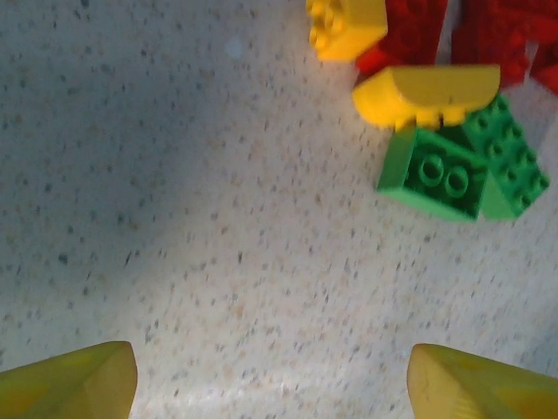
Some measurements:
**Question:** Counting pixel rows from the top of the image, which of the hollow yellow brick at pixel x=422, y=95 or the yellow lego at pixel x=348, y=15 has the lower row index?
A. the yellow lego B. the hollow yellow brick
**Answer:** A

**Question:** Is the hollow yellow brick at pixel x=422, y=95 lost if only the right half of the frame is kept?
A. yes B. no
**Answer:** B

**Question:** Would pulling the hollow yellow brick at pixel x=422, y=95 to the right bring it closer to the centre of the photo?
A. no B. yes
**Answer:** A

